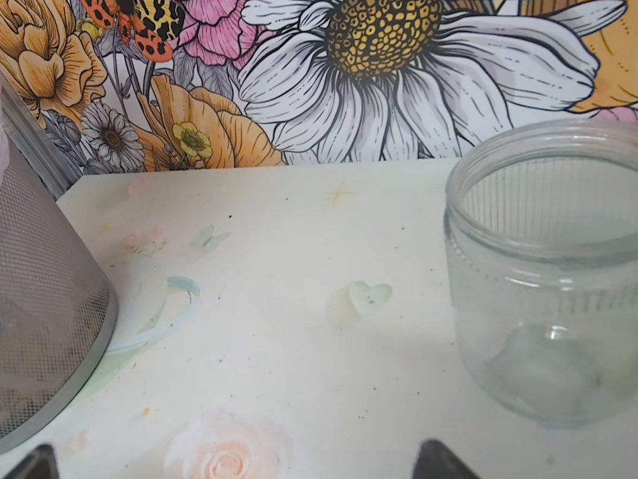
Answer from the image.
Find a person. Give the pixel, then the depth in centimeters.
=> I can't answer that: there isn't a person in the photo.
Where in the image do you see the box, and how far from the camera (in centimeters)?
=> I don't see the box anywhere in the frame.
